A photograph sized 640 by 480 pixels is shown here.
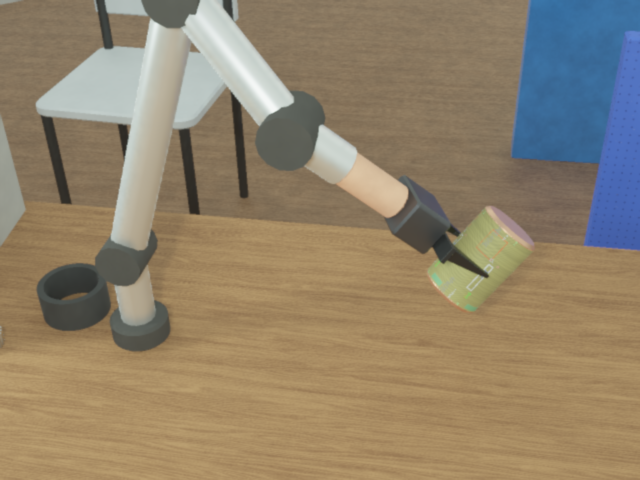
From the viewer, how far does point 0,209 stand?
133.2 cm

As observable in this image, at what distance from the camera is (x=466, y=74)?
3.35m

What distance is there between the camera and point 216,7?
2.770ft

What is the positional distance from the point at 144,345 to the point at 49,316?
15.0 centimetres

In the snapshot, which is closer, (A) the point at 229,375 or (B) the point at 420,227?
(B) the point at 420,227

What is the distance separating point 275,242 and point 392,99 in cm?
195.7

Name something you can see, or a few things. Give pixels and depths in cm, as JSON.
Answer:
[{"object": "can", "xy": [488, 252], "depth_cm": 93.9}]

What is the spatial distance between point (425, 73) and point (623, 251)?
219.3cm

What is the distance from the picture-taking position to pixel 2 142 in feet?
4.37

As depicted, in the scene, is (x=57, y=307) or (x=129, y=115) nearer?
(x=57, y=307)

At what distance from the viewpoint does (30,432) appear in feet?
3.31

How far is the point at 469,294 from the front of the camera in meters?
0.96

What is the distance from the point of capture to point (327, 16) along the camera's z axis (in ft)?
12.91

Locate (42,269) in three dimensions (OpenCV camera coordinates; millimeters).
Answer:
(-425, 45, 1283)

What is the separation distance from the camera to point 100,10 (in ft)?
7.76

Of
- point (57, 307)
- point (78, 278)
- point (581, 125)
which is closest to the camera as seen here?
point (57, 307)

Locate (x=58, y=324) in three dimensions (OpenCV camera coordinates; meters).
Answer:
(-0.362, 0.117, 1.158)

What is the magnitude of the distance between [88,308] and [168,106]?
0.37 m
